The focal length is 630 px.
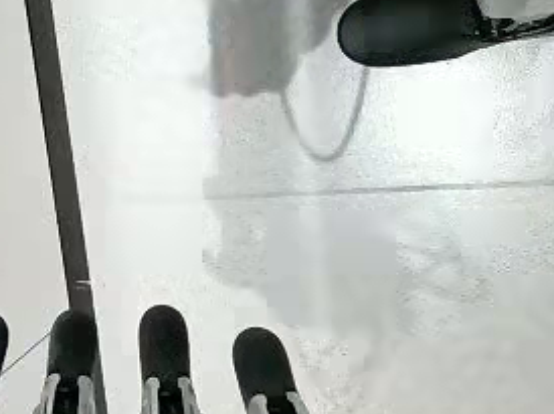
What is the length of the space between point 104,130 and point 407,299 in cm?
29.1

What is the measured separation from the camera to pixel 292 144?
1.817 feet

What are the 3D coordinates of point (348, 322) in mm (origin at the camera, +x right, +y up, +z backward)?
(56, -98, -588)

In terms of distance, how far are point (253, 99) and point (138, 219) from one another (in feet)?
0.48

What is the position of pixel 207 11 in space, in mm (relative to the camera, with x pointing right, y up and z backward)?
(-56, 161, -529)

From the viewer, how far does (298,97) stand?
1.787ft

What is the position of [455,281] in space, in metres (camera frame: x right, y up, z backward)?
(0.133, -0.059, -0.575)

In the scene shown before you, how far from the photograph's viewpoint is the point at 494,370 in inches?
23.28

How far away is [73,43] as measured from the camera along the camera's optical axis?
0.53 metres

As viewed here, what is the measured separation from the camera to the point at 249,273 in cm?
58.1

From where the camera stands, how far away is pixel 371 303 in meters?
0.58

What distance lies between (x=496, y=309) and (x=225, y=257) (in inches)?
8.23

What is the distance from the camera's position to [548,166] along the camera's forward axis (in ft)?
1.80

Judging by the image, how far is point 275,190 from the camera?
564mm

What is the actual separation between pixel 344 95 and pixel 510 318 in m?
0.22

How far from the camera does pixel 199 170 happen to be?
0.56 meters

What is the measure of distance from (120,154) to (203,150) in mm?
74
